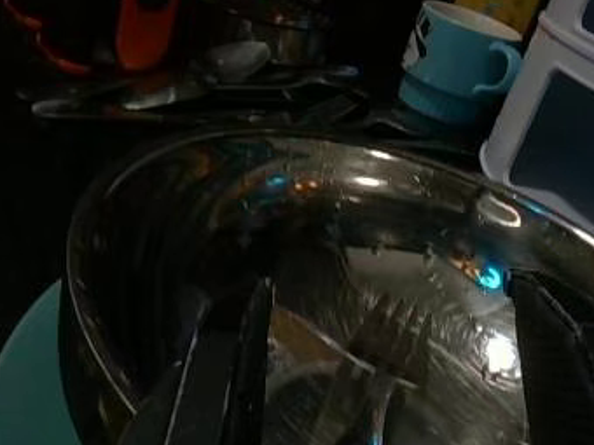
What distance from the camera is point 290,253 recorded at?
0.674ft

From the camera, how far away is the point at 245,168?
209 mm

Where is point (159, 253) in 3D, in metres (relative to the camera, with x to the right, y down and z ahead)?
(-0.033, 0.007, 0.176)

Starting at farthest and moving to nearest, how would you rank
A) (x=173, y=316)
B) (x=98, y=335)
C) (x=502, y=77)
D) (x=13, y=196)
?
(x=502, y=77) > (x=13, y=196) > (x=173, y=316) > (x=98, y=335)

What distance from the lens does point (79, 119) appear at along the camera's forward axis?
1.226 feet

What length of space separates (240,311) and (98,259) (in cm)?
6.6

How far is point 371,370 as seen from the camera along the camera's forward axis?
0.191 m

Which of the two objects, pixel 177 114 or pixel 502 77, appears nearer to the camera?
pixel 177 114

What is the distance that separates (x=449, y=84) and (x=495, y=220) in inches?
13.16

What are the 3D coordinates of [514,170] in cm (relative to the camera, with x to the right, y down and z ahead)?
(13.5, -3.3, 43.2)

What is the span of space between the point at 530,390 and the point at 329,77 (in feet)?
1.609

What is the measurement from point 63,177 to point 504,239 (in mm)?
198

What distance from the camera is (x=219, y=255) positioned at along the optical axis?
0.620ft

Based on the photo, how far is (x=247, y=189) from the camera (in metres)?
0.205

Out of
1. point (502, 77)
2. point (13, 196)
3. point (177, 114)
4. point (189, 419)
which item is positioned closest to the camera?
point (189, 419)

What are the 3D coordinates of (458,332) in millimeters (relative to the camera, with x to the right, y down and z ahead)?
(48, 32, 208)

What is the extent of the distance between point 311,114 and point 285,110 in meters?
0.017

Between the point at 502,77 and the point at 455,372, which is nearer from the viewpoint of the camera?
the point at 455,372

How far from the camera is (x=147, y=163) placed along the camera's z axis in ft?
0.612

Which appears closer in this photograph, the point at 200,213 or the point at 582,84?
the point at 200,213

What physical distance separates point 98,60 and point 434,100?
26.1 centimetres

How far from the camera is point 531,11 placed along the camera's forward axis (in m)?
0.584

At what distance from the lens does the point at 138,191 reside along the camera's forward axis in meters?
0.181
